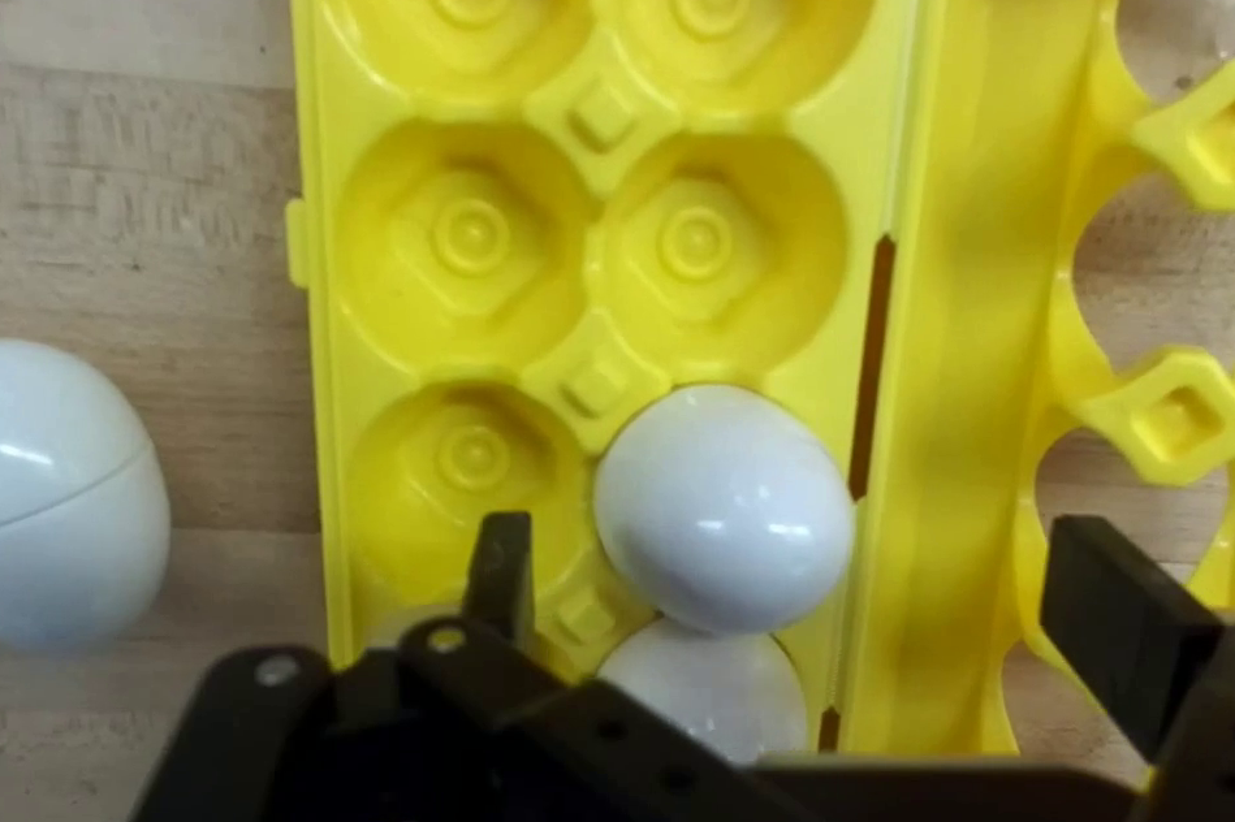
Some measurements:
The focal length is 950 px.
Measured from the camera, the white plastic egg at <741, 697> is 0.18 meters away.
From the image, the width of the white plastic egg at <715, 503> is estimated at 0.05 meters.
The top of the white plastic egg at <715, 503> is 0.06 meters above the table.
